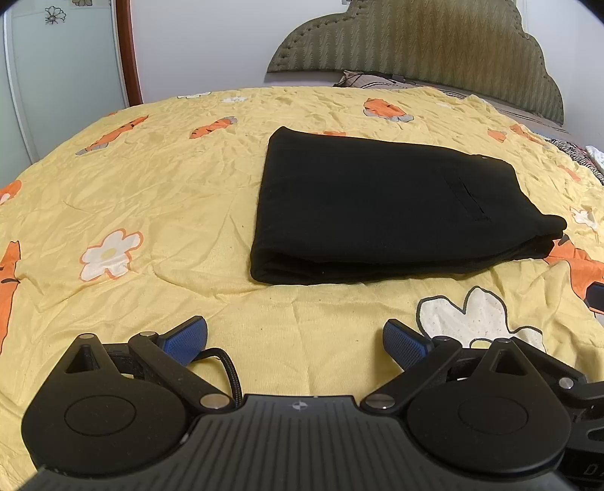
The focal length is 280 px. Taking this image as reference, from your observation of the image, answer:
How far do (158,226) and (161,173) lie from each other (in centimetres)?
11.8

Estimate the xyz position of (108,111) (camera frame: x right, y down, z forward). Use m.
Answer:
(-0.941, -0.706, 1.022)

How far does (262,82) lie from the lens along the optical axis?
1256mm

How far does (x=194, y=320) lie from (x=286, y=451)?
0.099 meters

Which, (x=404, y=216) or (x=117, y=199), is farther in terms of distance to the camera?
(x=117, y=199)

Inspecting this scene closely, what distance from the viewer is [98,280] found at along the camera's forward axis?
17.6 centimetres

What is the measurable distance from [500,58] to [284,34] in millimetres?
1274

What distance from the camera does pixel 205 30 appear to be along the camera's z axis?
1.027m

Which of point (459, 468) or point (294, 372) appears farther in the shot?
point (294, 372)

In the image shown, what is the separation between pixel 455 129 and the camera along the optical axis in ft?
1.475

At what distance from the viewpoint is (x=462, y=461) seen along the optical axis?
0.119 ft

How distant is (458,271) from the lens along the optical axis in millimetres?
177

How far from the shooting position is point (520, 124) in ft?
2.142

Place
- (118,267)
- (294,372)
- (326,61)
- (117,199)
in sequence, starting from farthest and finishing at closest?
(326,61)
(117,199)
(118,267)
(294,372)

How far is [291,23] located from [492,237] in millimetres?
1425

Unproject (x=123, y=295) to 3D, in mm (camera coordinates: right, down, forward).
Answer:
(-121, 29, 166)

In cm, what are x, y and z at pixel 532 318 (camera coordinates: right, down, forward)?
(16.9, 4.7, 14.7)

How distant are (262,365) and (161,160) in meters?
0.316

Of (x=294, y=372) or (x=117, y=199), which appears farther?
(x=117, y=199)

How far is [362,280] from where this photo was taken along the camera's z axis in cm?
17.6

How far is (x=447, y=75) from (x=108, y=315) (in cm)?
173.2

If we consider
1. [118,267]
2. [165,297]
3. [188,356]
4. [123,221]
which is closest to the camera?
[188,356]

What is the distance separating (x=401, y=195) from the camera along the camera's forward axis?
0.221 meters
